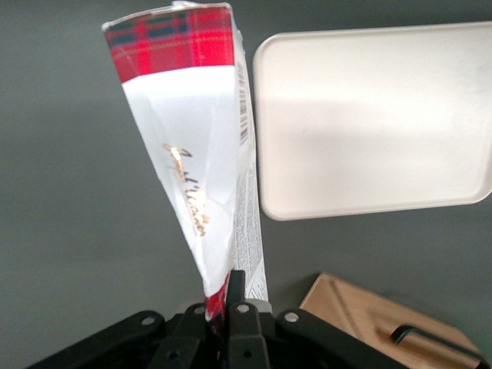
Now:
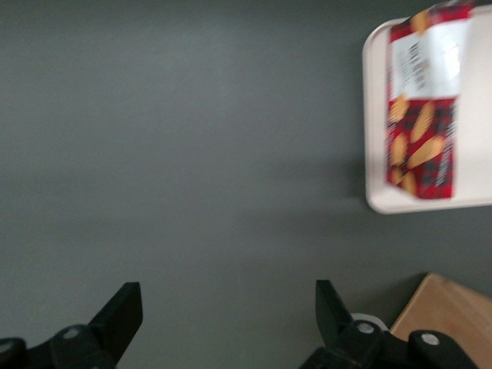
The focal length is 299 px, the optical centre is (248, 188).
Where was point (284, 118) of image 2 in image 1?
hidden
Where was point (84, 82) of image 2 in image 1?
out of view
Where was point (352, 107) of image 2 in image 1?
hidden
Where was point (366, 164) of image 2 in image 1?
[261, 172]
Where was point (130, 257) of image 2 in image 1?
[20, 263]
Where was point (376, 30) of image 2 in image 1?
[266, 41]
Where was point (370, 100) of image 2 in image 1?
[262, 110]
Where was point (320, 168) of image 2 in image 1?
hidden
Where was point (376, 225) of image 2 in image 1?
[272, 230]
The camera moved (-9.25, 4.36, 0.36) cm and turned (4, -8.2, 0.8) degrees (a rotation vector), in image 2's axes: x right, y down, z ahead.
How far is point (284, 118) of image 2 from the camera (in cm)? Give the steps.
In image 1: hidden, so can't triangulate
Estimated depth: about 44.0 cm
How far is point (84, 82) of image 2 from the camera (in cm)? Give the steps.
In image 1: out of view, so can't triangulate
Estimated depth: about 44.7 cm
